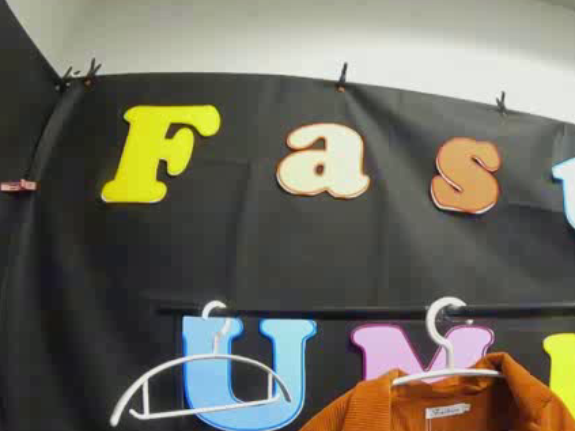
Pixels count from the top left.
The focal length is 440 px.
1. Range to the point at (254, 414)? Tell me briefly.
35.6 inches.
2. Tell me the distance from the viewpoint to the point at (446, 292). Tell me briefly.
About 39.2 inches.
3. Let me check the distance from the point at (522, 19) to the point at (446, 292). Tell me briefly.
I get 68.2 inches.
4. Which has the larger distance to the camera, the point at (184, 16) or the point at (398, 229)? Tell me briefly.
The point at (184, 16), I'd say.
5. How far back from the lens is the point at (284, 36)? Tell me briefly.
I'd say 67.8 inches.
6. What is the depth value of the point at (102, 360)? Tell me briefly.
38.0 inches or so.
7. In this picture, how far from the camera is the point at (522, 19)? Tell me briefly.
It's 69.5 inches away.
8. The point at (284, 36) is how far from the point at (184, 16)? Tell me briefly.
They're about 20.6 inches apart.
